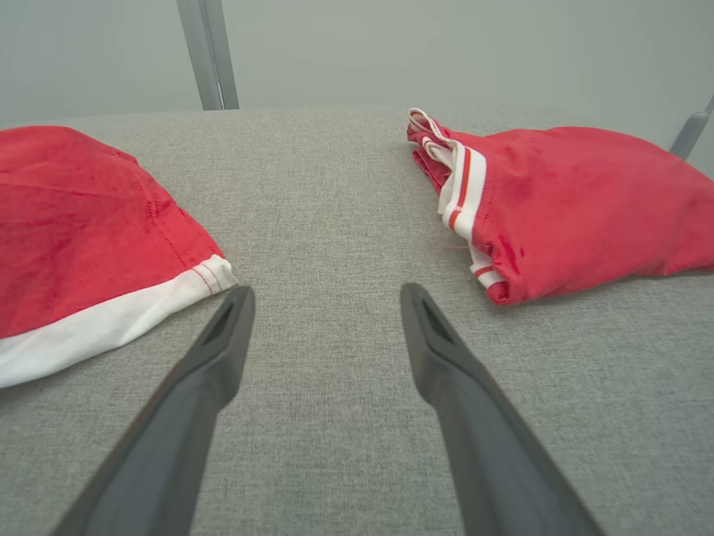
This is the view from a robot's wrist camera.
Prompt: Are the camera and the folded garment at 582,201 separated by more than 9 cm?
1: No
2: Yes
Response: 2: Yes

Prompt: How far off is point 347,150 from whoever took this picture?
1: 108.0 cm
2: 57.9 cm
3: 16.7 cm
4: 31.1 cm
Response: 4: 31.1 cm

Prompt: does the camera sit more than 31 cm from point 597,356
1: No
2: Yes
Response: 1: No

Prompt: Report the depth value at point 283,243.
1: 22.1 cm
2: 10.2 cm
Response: 1: 22.1 cm

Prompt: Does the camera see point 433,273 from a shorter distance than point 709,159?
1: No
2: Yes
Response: 2: Yes

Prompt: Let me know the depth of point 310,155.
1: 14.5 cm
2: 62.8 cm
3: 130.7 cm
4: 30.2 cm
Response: 4: 30.2 cm

